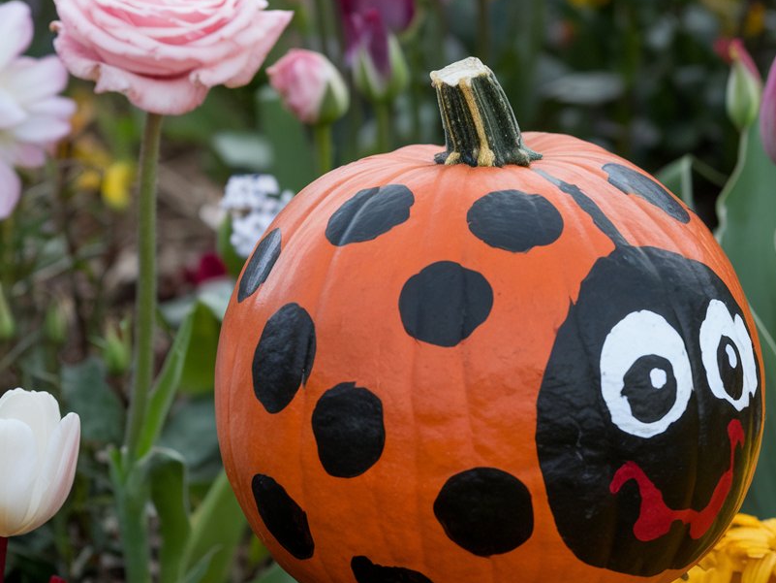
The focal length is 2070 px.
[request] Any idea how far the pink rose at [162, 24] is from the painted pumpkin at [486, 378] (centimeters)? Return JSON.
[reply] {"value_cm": 22.6}
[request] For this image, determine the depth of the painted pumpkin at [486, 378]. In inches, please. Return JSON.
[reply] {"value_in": 26.7}
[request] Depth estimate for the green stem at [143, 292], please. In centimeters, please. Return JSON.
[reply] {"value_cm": 88.0}
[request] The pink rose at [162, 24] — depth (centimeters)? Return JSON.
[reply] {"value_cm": 80.7}
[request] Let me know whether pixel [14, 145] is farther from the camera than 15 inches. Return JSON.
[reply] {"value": true}
